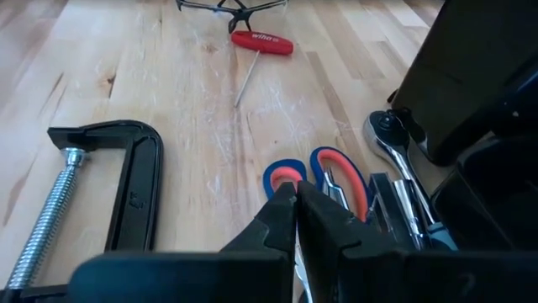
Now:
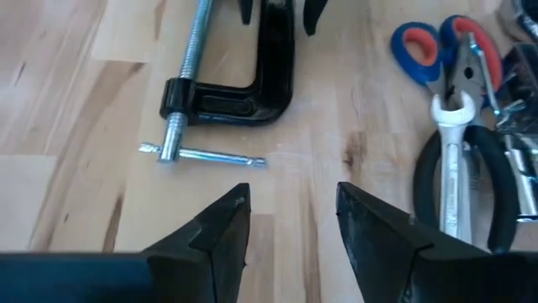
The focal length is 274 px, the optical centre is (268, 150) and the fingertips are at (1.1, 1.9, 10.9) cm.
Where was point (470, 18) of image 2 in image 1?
[334, 149]
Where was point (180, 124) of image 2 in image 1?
out of view
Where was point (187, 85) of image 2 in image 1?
[17, 294]
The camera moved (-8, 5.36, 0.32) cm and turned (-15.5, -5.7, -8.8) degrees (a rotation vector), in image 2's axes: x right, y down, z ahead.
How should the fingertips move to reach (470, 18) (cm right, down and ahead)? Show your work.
Same point in image 1: (334, 149)
Lens distortion: small
Corrected for the turn = (334, 149) rotated by (15.5, 5.7, 8.8) degrees = (372, 85)
Disparity in x = 372 − 470 = -98 px
Pixels from centre = 372 − 268 = 104 px
Depth = (focal length × move right − pixels from centre × move ahead) ÷ disparity = (274 × (-8) − 104 × 0.32) ÷ (-98) = (-2192 − 33.28) ÷ (-98) = -2225.28 ÷ (-98) = 22.7 cm
Right of the camera ≈ 17.0 cm
Down from the camera ≈ -11.0 cm
Offset = (right, down, depth) − fingertips = (17.0, -11.0, 22.7) − (1.1, 1.9, 10.9) = (15.9, -12.9, 11.8) cm
Between the fingers? no
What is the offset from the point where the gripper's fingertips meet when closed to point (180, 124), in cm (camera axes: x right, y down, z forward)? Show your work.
Same point in image 1: out of view, so can't triangulate
Depth by eye ≈ 16.2 cm
Right of the camera = (x − centre x) × depth ÷ focal length = (180 − 268) × 16.2 ÷ 274 = -5.2 cm
Down from the camera = (y − centre y) × depth ÷ focal length = (124 − 150) × 16.2 ÷ 274 = -1.5 cm
Offset = (right, down, depth) − fingertips = (-5.2, -1.5, 16.2) − (1.1, 1.9, 10.9) = (-6.3, -3.4, 5.3) cm
Between the fingers? no
